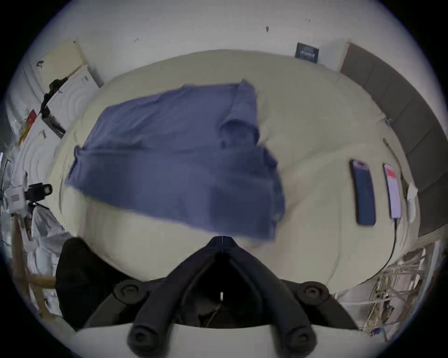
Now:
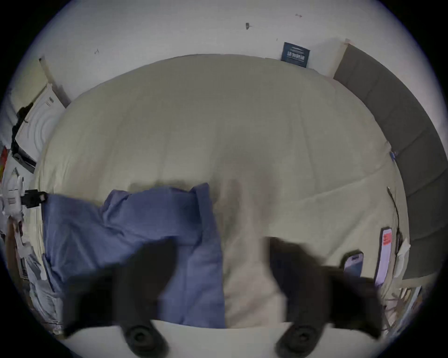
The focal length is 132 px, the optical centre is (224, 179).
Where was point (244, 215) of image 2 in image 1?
[272, 113]
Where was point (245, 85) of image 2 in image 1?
[267, 67]
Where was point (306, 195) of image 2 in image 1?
[310, 113]
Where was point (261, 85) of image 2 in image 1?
[278, 67]
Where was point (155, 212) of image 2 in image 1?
[215, 111]
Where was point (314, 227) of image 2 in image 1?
[319, 128]
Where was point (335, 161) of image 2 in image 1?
[330, 105]
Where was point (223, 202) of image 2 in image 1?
[259, 107]
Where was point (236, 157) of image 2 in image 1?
[265, 93]
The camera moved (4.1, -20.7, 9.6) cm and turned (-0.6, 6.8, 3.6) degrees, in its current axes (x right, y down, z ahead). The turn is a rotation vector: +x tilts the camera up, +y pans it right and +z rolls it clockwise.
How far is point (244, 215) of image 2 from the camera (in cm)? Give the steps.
In image 1: (272, 113)
Lens distortion: too large to triangulate
Estimated depth ≈ 17.7 cm
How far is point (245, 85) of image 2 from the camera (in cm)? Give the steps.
In image 1: (267, 67)
Lens distortion: too large to triangulate
Estimated depth ≈ 30.9 cm
